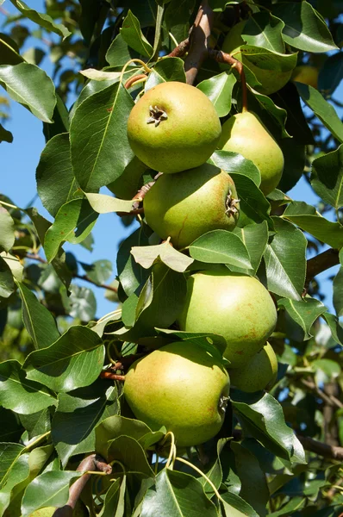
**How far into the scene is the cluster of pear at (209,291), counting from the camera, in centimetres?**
69.6 centimetres

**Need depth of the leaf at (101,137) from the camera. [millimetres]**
746 millimetres

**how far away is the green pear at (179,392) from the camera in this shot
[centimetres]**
66.5 centimetres

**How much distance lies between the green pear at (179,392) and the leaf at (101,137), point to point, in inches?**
8.0 inches

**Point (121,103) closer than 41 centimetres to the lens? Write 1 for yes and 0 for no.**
0

